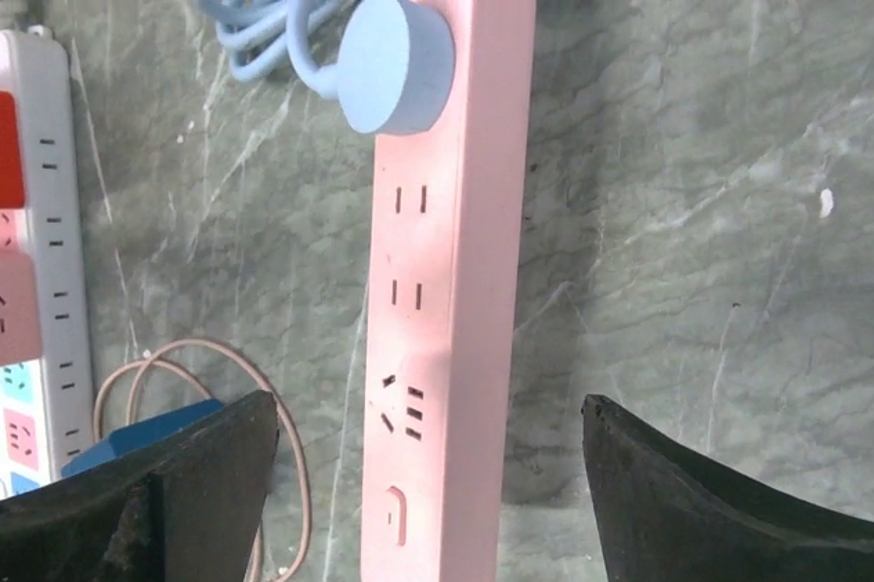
A robot reported the pink power strip at column 450, row 172 as the less distant object compared with the white power strip at column 35, row 394. Was that report accurate? Answer in JSON.
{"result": "yes"}

To get the white power strip at column 35, row 394 out of the picture by the longest sideways route, do I slide it right or left? Answer in JSON.
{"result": "right"}

Dragging both straight at the camera, does the white power strip at column 35, row 394 reach it before the pink power strip at column 450, row 172? Answer in JSON.
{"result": "no"}

Suppose the white power strip at column 35, row 394 leans over sideways onto the pink power strip at column 450, row 172. Which side of the white power strip at column 35, row 394 should be propped, left or right, camera's view? Answer in JSON.
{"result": "right"}

